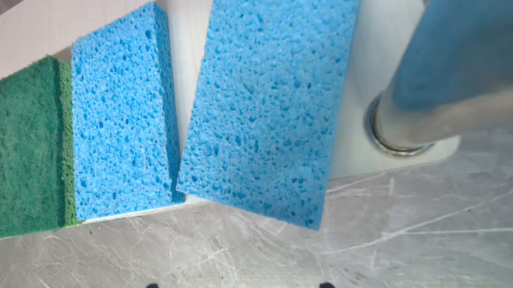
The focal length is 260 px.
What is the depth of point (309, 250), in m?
0.193
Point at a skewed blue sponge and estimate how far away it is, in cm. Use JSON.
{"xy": [261, 130], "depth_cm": 13.6}
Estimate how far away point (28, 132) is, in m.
0.200
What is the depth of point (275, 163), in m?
0.132
